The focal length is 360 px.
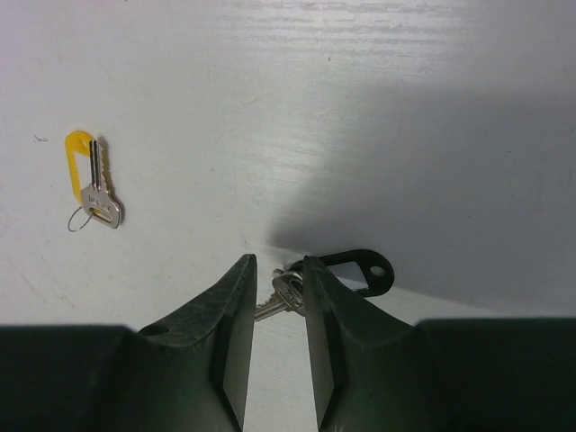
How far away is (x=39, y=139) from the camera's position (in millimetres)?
192

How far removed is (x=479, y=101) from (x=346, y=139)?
0.040 metres

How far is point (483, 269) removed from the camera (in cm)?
12.2

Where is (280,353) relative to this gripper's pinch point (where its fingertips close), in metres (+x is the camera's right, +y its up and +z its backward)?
(0.000, -0.059, -0.049)

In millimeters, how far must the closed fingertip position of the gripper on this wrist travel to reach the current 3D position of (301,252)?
11

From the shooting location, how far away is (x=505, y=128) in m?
0.098

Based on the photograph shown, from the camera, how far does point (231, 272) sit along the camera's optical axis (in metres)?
0.118

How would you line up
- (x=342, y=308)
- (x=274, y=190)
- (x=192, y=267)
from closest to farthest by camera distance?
(x=342, y=308) → (x=274, y=190) → (x=192, y=267)

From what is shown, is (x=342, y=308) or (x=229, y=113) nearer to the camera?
(x=342, y=308)

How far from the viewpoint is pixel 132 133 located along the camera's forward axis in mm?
160

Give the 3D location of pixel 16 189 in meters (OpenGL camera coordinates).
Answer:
(-0.177, 0.017, -0.230)

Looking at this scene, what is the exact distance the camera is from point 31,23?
152 millimetres

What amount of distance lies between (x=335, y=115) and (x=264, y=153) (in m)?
0.032

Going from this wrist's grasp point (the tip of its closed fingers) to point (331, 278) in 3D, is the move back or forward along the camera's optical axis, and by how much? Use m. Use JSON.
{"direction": "back", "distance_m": 0.040}

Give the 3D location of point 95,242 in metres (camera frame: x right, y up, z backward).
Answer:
(-0.120, -0.017, -0.222)

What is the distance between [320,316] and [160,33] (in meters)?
0.114

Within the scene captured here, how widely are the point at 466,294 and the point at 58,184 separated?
220mm

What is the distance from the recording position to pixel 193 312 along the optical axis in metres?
0.084

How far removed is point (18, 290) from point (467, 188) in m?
0.377

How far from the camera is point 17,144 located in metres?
0.203

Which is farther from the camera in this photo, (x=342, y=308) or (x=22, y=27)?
(x=22, y=27)

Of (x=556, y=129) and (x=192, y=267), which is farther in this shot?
(x=192, y=267)

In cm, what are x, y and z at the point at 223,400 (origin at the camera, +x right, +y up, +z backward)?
(-1.2, -3.6, -6.7)

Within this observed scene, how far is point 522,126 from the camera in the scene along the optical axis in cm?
9.6

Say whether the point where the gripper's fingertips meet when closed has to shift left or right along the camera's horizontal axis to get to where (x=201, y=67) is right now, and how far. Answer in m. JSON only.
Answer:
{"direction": "left", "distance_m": 0.028}

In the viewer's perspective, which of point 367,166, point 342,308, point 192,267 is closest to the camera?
point 342,308

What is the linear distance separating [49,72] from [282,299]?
5.98 inches
